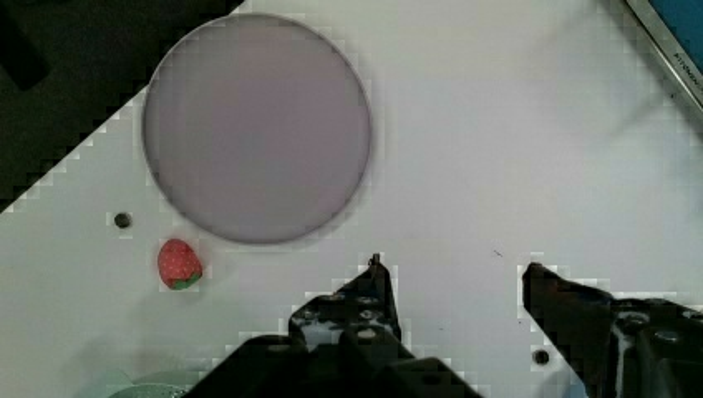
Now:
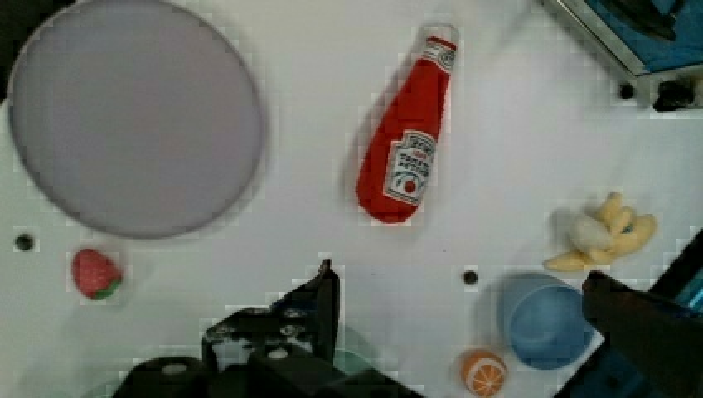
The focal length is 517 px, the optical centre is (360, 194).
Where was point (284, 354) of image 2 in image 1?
on the gripper
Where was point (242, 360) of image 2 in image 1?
on the gripper
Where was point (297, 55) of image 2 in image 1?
out of view
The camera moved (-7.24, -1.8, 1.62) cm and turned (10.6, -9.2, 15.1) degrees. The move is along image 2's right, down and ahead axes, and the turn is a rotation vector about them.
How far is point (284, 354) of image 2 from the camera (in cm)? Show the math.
In image 1: it moves with the camera, so can't triangulate
Estimated depth ≈ 10.3 cm
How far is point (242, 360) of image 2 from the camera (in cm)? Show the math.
In image 1: it moves with the camera, so can't triangulate
Estimated depth ≈ 10.8 cm
